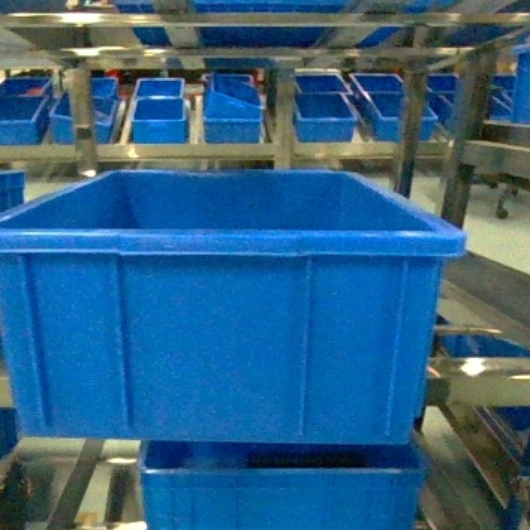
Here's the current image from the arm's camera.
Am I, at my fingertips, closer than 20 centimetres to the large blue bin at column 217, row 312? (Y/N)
N.
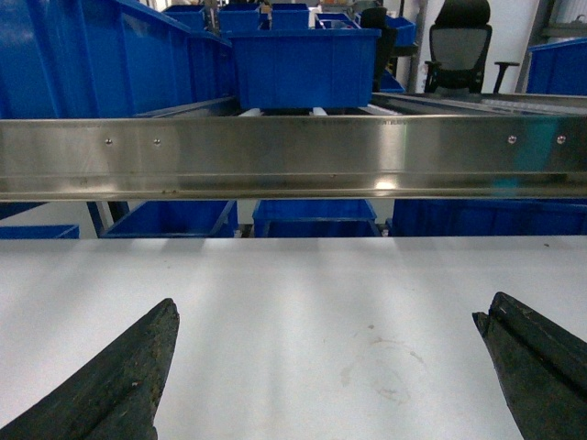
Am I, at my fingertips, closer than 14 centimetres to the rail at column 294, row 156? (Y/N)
N.
